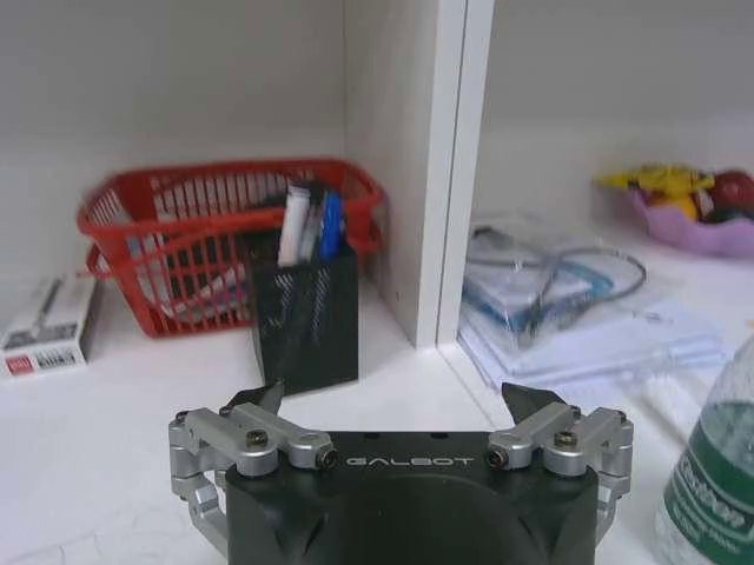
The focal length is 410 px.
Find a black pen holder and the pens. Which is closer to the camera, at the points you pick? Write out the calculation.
Black pen holder: pixel (304, 316), depth ≈ 28.0 cm
Pens: pixel (309, 225), depth ≈ 30.9 cm
Comparison: 28.0 < 30.9
Answer: black pen holder
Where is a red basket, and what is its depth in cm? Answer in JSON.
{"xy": [166, 241], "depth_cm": 31.9}
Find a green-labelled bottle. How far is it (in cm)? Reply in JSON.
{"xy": [715, 478], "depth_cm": 17.2}
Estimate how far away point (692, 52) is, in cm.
60.4
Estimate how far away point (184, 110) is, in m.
0.428
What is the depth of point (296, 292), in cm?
27.2
